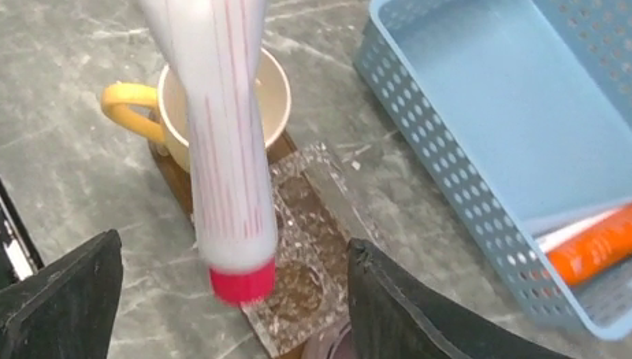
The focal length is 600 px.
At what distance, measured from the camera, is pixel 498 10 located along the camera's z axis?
1.874 feet

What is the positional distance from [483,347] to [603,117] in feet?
1.79

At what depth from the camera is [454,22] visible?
0.56 metres

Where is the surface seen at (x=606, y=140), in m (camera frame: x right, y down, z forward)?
(0.259, -0.035, 0.561)

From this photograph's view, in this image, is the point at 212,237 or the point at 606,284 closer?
the point at 212,237

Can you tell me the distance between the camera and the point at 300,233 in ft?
1.21

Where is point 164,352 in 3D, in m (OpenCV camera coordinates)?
(-0.113, 0.129, 0.433)

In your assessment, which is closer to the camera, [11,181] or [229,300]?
[229,300]

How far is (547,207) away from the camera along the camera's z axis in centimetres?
53.0

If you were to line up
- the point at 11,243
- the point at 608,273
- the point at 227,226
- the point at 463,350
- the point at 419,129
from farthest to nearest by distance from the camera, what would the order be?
the point at 608,273, the point at 419,129, the point at 11,243, the point at 227,226, the point at 463,350

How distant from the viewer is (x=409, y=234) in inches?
19.63

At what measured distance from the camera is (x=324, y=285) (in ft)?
1.20

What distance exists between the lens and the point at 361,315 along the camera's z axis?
0.410ft

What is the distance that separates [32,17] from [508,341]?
0.50 meters

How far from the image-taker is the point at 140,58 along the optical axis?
1.591ft

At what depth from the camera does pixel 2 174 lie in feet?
1.44

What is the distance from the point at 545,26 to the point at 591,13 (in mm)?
46

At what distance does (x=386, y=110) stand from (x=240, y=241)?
1.100 feet

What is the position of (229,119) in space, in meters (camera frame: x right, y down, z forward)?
(-0.027, -0.018, 0.181)

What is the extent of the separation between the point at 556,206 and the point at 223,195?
411 millimetres

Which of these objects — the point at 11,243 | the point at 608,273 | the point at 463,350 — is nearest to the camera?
the point at 463,350

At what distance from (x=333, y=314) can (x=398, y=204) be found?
16.5 cm
